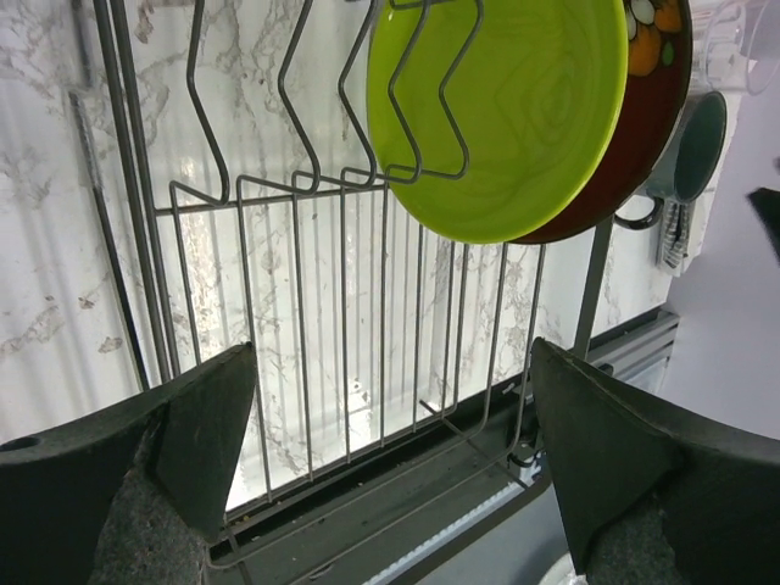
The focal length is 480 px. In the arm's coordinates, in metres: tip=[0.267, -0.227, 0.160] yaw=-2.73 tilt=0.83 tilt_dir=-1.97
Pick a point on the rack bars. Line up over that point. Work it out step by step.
Rack bars: pixel (345, 366)
Spot straight below the gripper: (223, 255)
Gap right in the image ≈ 0.073 m
Gap up in the image ≈ -0.092 m
Image right, in the arm's axes = (cos(yaw), sin(yaw)) = (cos(-2.73), sin(-2.73)) = (-0.916, -0.400)
Image up, in the arm's axes = (-sin(yaw), cos(yaw)) = (0.400, -0.916)
Move = gap right × image right + gap up × image up = 0.073 × (-0.916, -0.400) + (-0.092) × (0.400, -0.916) = (-0.104, 0.055) m
Target = tip + move = (0.267, -0.227) + (-0.104, 0.055) = (0.163, -0.172) m
Length of the move = √((-0.104)² + 0.055²) = 0.118 m
Lined up to begin with (within 0.02 m)? 0.118 ≥ 0.02, so no
